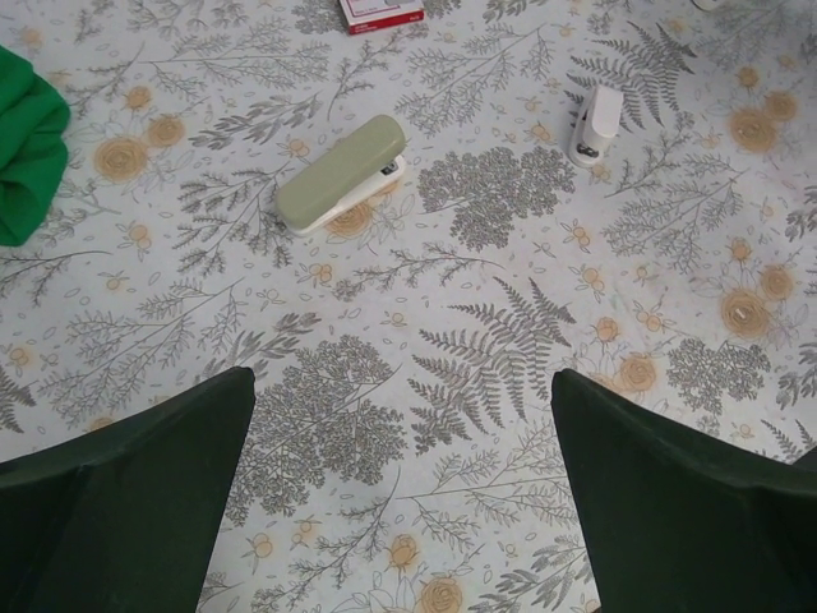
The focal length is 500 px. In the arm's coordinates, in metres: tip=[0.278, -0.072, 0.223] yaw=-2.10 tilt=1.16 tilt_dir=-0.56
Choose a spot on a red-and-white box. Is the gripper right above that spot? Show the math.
Red-and-white box: at (378, 19)
Where the gripper would land: (384, 422)
Gap right in the picture ≈ -0.009 m
Gap up in the picture ≈ 0.335 m
Picture right, in the arm's axes = (cos(yaw), sin(yaw)) = (cos(-2.10), sin(-2.10)) = (-0.505, -0.863)
Picture up, in the arm's axes = (-sin(yaw), cos(yaw)) = (0.863, -0.505)
Move = gap right × picture right + gap up × picture up = -0.009 × (-0.505, -0.863) + 0.335 × (0.863, -0.505) = (0.294, -0.161) m
Goal = tip + move = (0.278, -0.072) + (0.294, -0.161) = (0.572, -0.233) m
Distance to move = √(0.294² + (-0.161)²) = 0.335 m
Lined up (within 0.02 m)? 0.335 ≥ 0.02, so no
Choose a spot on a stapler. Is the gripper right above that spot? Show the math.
Stapler: at (364, 162)
Where the gripper would land: (384, 422)
Gap right in the picture ≈ -0.018 m
Gap up in the picture ≈ 0.173 m
Picture right, in the arm's axes = (cos(yaw), sin(yaw)) = (cos(-2.10), sin(-2.10)) = (-0.505, -0.863)
Picture up, in the arm's axes = (-sin(yaw), cos(yaw)) = (0.863, -0.505)
Move = gap right × picture right + gap up × picture up = -0.018 × (-0.505, -0.863) + 0.173 × (0.863, -0.505) = (0.158, -0.072) m
Goal = tip + move = (0.278, -0.072) + (0.158, -0.072) = (0.436, -0.144) m
Distance to move = √(0.158² + (-0.072)²) = 0.174 m
Lined up (within 0.02 m)? 0.174 ≥ 0.02, so no
